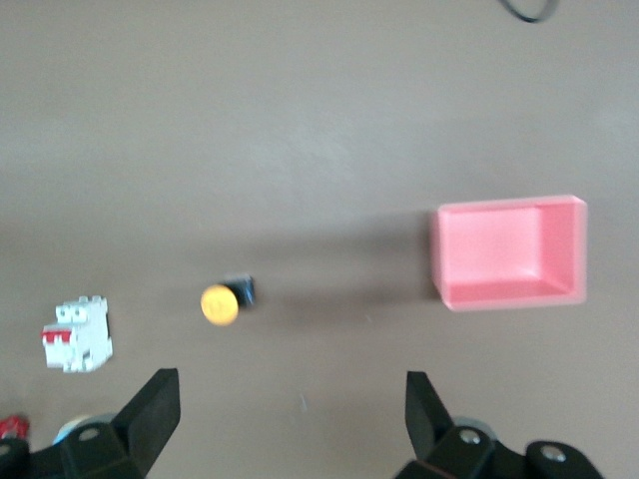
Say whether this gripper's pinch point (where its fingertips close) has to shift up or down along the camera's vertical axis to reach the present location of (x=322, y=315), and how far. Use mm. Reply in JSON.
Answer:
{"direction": "down", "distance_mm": 34}

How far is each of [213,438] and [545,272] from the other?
469 millimetres

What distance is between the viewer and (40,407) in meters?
0.506

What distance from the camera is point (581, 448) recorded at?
0.498m

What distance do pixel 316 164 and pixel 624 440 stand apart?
1.740 feet

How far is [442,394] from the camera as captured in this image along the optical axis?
493 millimetres

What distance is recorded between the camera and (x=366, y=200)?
1.520 feet

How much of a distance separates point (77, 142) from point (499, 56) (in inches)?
19.98

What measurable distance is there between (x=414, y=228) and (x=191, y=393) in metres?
0.356

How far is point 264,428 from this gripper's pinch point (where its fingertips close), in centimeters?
39.4

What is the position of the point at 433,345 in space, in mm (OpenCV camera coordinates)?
(141, 132, 485)

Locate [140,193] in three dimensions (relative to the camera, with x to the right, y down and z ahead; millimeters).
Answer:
(-221, -58, 468)

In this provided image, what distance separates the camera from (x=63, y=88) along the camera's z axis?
45.3 centimetres

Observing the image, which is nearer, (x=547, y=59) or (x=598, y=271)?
(x=547, y=59)

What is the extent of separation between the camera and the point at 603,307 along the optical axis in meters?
0.475

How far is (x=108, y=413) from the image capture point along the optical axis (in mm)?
506

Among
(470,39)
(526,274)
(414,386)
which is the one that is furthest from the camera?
(526,274)

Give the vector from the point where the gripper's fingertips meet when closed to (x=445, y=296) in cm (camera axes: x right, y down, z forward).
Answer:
(14.5, 0.1, 25.6)

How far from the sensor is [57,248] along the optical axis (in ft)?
1.568

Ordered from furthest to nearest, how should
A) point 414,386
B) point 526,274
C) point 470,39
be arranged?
point 526,274
point 470,39
point 414,386

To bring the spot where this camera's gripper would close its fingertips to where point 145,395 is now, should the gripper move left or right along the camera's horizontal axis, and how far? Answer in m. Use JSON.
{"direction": "left", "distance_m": 0.048}

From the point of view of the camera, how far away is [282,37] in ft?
1.449

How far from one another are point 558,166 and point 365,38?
0.271 m

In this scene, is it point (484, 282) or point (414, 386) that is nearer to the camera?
point (414, 386)

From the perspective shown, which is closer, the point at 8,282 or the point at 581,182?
the point at 581,182

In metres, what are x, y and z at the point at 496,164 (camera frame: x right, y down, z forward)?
(0.207, -0.091, 0.455)
